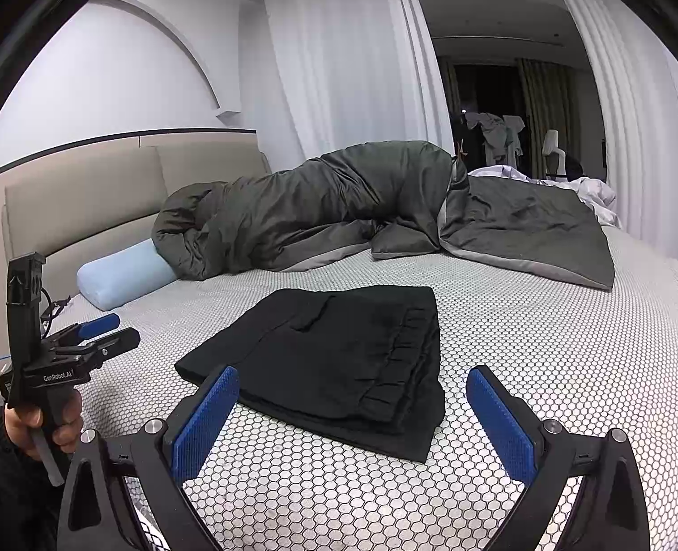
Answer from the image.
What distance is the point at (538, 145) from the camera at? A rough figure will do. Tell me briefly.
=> 277 cm or so.
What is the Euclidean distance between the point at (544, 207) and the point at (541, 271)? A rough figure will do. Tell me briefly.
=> About 41 cm, straight-line.
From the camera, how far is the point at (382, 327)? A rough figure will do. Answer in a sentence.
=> It's roughly 33 cm from the lens.
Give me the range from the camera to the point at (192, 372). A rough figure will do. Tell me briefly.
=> 28 cm or so.
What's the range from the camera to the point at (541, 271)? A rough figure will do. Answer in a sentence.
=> I'd say 50 cm.
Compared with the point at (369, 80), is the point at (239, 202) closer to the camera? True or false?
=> True
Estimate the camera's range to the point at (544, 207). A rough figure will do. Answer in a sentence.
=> I'd say 73 cm.
